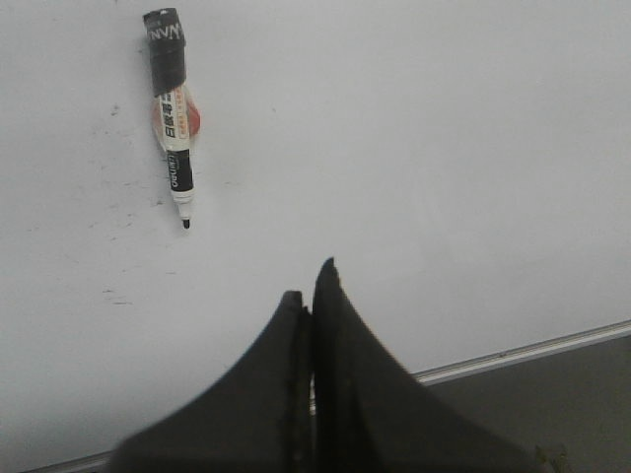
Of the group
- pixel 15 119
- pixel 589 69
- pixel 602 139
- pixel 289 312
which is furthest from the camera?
pixel 602 139

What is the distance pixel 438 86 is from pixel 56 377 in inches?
14.46

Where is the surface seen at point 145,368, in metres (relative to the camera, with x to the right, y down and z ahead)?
(-0.139, 0.125, 0.396)

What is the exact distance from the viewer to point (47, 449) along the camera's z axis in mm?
413

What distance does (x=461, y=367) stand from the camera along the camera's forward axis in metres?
0.451

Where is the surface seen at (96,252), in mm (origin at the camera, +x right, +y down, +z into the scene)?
(-158, 27, 348)

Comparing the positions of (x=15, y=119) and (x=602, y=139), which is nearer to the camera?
(x=15, y=119)

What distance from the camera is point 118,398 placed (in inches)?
15.89

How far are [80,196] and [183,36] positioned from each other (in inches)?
5.19

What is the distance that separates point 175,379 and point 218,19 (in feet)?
0.935

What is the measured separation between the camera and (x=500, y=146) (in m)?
0.370

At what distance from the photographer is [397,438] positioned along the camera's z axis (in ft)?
0.203

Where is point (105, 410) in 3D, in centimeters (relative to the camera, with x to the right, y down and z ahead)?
(-17.5, 16.3, 40.6)

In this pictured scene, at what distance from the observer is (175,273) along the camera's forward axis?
1.201ft

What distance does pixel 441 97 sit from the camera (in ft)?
1.144

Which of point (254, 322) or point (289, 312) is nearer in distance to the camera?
point (289, 312)

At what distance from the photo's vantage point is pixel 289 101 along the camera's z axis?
330mm

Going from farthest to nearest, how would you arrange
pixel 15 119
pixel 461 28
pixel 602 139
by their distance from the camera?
pixel 602 139 > pixel 461 28 > pixel 15 119

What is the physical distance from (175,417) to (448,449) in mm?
36

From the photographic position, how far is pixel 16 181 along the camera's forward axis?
1.045 ft

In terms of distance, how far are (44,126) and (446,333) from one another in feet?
1.160

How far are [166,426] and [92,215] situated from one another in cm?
30.7

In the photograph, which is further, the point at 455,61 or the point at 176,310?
the point at 176,310
